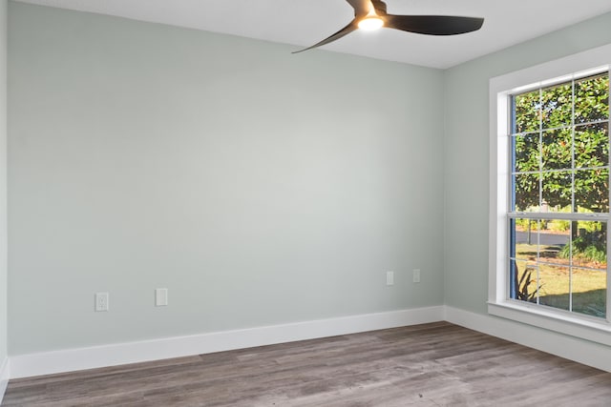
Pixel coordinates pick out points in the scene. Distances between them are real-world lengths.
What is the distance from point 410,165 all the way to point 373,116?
24.5 inches

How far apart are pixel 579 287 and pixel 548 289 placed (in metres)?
0.27

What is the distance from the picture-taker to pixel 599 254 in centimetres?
341

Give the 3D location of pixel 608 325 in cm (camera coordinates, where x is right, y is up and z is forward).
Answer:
(213, -86, 325)

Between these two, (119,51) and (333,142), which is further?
(333,142)

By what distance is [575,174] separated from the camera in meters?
3.55

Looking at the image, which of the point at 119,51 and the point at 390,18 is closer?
the point at 390,18

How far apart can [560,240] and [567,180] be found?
18.9 inches

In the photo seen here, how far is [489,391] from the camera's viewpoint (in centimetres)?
289

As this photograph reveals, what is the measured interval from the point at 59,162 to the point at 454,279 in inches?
143

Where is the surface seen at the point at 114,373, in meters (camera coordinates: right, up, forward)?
(-1.31, -1.16, 3.15)

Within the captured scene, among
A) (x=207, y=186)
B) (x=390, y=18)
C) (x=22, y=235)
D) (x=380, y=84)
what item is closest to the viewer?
(x=390, y=18)

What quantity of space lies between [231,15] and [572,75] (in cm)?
259

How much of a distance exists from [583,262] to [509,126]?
1.33 metres

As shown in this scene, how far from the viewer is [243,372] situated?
3.19 meters

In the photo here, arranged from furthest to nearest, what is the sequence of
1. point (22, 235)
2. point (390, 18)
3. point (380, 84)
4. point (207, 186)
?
point (380, 84)
point (207, 186)
point (22, 235)
point (390, 18)

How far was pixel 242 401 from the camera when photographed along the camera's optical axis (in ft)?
8.92

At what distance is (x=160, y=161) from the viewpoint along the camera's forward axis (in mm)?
3467

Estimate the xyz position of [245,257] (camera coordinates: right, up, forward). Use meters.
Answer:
(-0.49, -0.44, 3.76)

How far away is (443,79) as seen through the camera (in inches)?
185

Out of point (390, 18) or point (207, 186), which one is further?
point (207, 186)

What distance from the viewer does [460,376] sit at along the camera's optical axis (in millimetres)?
3135

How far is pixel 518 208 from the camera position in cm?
407
